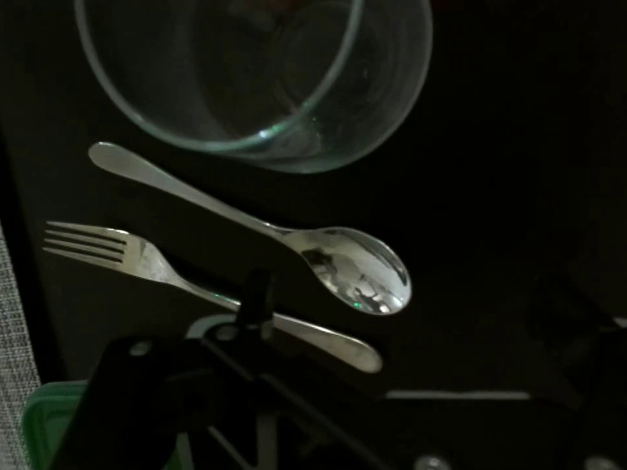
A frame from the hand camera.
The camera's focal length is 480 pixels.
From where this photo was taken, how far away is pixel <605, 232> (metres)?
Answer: 0.192
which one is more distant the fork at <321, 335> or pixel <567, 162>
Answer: fork at <321, 335>
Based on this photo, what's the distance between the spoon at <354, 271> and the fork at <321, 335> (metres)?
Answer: 0.041
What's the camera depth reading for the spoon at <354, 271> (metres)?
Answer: 0.212
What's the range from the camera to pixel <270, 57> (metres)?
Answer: 0.203
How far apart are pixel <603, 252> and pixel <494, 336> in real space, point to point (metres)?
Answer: 0.056
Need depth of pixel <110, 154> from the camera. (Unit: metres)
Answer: 0.242
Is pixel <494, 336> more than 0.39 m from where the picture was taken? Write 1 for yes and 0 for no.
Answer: 0
